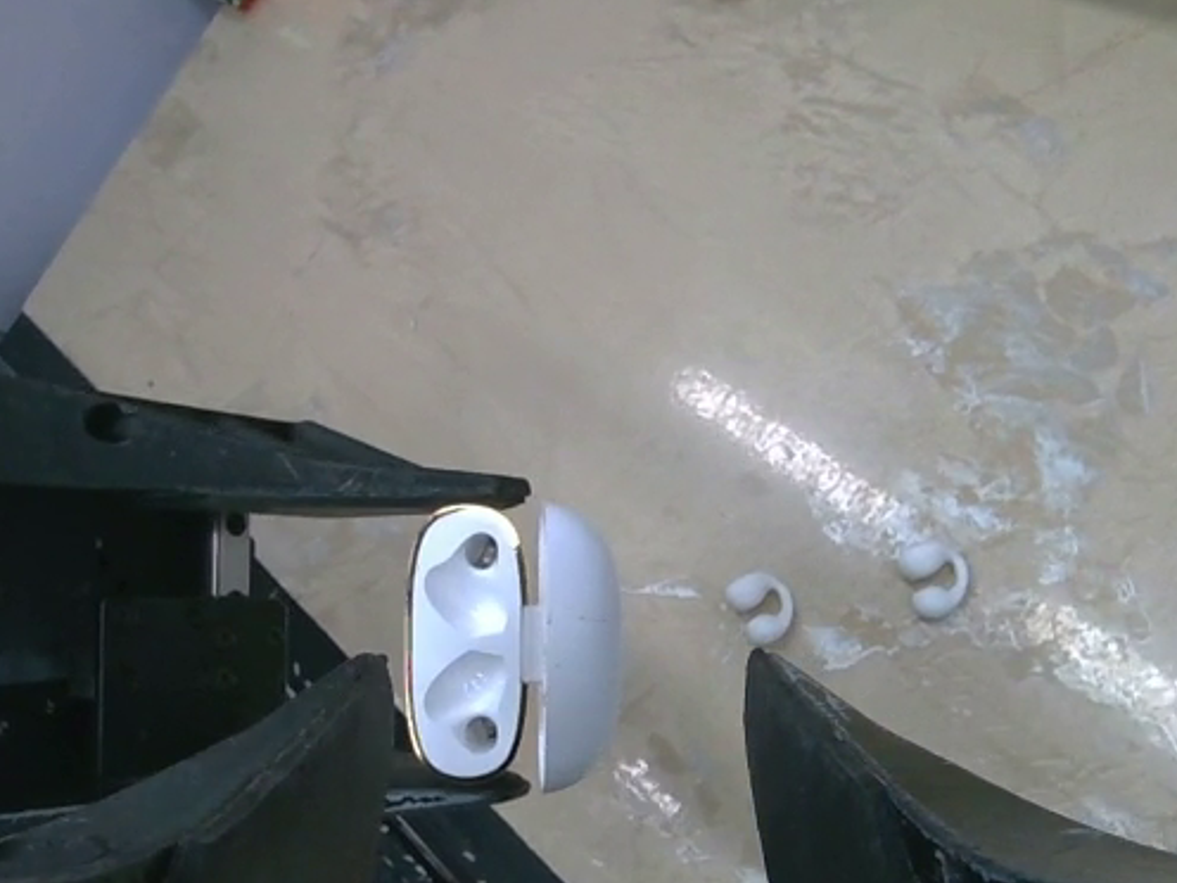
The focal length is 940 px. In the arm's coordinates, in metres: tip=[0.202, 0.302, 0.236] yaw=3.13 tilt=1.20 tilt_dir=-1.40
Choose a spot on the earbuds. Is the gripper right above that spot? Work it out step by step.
Earbuds: at (755, 604)
Where the gripper would land: (623, 692)
Offset right in the image: about -0.021 m (measured in the arm's xy plane; from this camera angle, the point appears right of the landing spot)
Offset up in the image: about 0.059 m
Image right, in the arm's axes = (cos(yaw), sin(yaw)) = (cos(3.13), sin(3.13)) = (-1.000, 0.012)
Image up, in the arm's axes = (-sin(yaw), cos(yaw)) = (-0.012, -1.000)
Move = offset right * image right + offset up * image up = -0.021 * (-1.000, 0.012) + 0.059 * (-0.012, -1.000) = (0.020, -0.059) m
New position = tip + move = (0.202, 0.302) + (0.020, -0.059) = (0.222, 0.243) m
Distance to move = sqrt(0.020^2 + (-0.059)^2) = 0.062 m
Lined up (within 0.02 m)? 0.062 >= 0.02, so no
